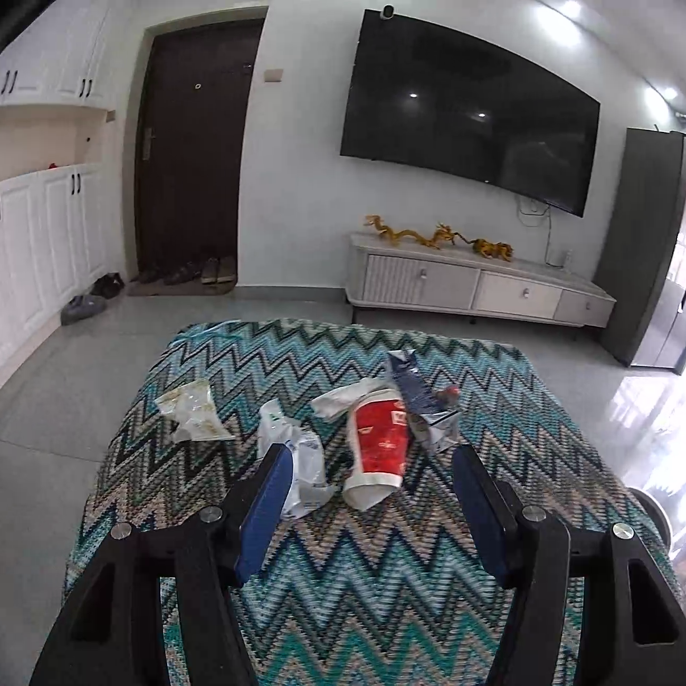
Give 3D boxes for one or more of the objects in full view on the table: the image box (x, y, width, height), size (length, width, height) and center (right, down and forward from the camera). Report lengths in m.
- white plastic bag: [155, 379, 80, 64], [0.085, 0.061, 0.038], [-0.155, 0.076, 0.300] m

